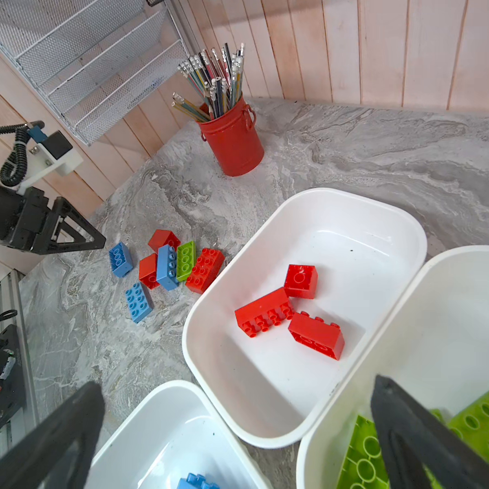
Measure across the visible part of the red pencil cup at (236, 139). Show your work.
Physical span ≈ 11.0 cm
Opposite edges: (222, 115), (254, 167)
Apparent span = √((254 - 222)² + (167 - 115)²) = 61 px
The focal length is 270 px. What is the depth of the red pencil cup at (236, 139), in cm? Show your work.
Depth = focal length · physical span / apparent span = 270 · 11.0 / 61 = 48.7 cm
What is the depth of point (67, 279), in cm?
57.7
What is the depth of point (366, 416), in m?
0.237
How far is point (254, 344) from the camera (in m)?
0.323
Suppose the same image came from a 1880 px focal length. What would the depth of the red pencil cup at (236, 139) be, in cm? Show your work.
Depth = focal length · physical span / apparent span = 1880 · 11.0 / 61 = 339.0 cm
